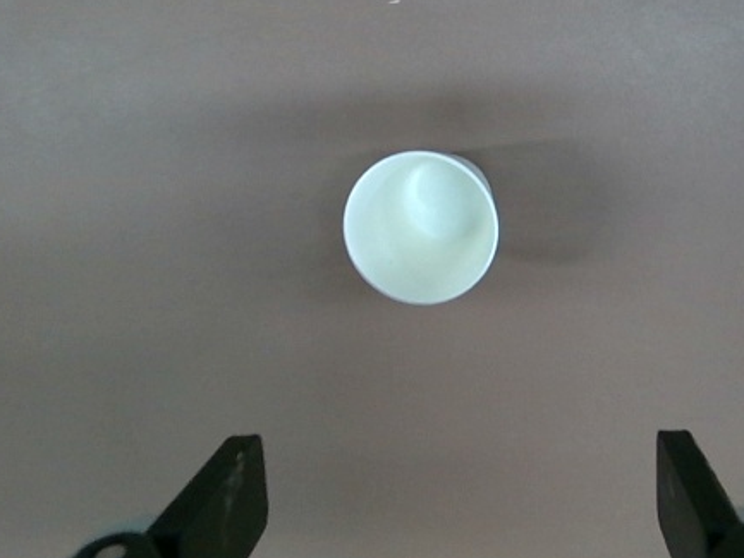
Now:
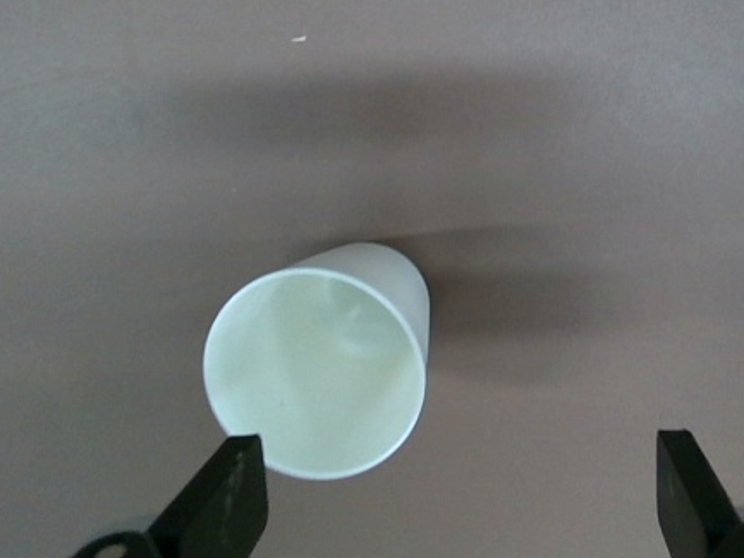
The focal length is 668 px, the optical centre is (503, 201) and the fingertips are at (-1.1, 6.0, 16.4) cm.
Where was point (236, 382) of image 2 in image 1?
[362, 242]
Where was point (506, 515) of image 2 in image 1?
[549, 365]
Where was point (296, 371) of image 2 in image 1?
[397, 244]
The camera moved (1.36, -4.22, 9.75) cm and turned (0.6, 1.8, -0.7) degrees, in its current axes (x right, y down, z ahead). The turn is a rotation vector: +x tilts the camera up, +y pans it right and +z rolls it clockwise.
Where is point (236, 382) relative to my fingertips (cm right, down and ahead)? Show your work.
In image 1: (362, 242)
Lens distortion: small
Without the rotation = (362, 242) rotated by (-0.6, -1.8, 0.7) degrees = (339, 247)
Parallax in y = 247 - 382 = -135 px
Pixels from centre = 247 - 201 = 46 px
Depth = (focal length · move down - pixels from centre · move ahead) / parallax = (668 · (-4.22) - 46 · 9.75) / (-135) = (-2818.96 - 448.5) / (-135) = -3267.46 / (-135) = 24.2 cm
Right of the camera = (x - centre x) · depth / focal length = (236 - 503) · 24.2 / 668 = -9.7 cm
Down from the camera = (y - centre y) · depth / focal length = (382 - 201) · 24.2 / 668 = 6.6 cm
From the fingertips = (right, down, depth) - fingertips = (-9.7, 6.6, 24.2) - (-1.1, 6.0, 16.4) = (-8.6, 0.6, 7.8) cm
Between the fingers? no
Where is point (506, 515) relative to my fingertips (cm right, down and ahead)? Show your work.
In image 1: (549, 365)
Lens distortion: small
Without the rotation = (549, 365) rotated by (-0.6, -1.8, 0.7) degrees = (526, 373)
Parallax in y = 373 - 515 = -142 px
Pixels from centre = 373 - 201 = 172 px
Depth = (focal length · move down - pixels from centre · move ahead) / parallax = (668 · (-4.22) - 172 · 9.75) / (-142) = (-2818.96 - 1677) / (-142) = -4495.96 / (-142) = 31.7 cm
Right of the camera ≈ 0.1 cm
Down from the camera ≈ 15.1 cm
From the fingertips = (right, down, depth) - fingertips = (0.1, 15.1, 31.7) - (-1.1, 6.0, 16.4) = (1.2, 9.1, 15.3) cm
Between the fingers? no
